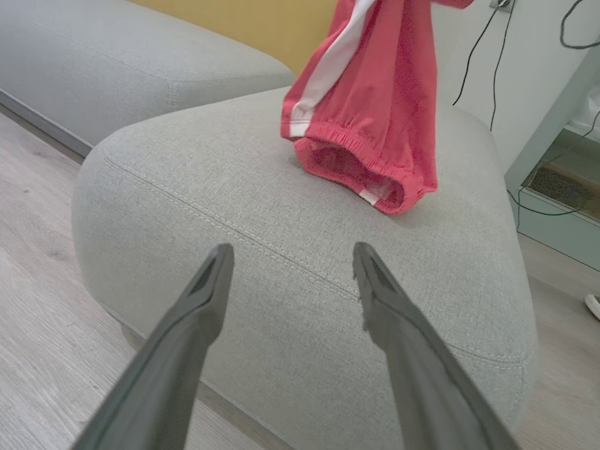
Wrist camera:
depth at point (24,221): 64.6 cm
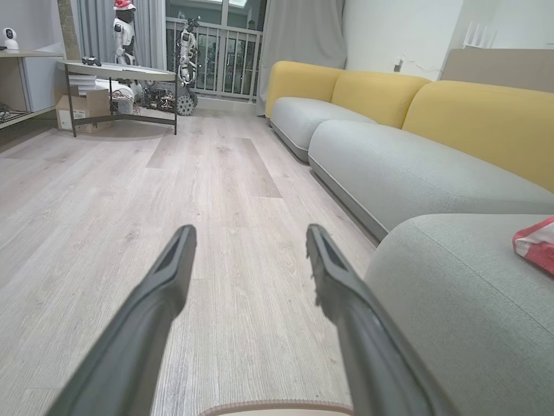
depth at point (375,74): 233.5 cm
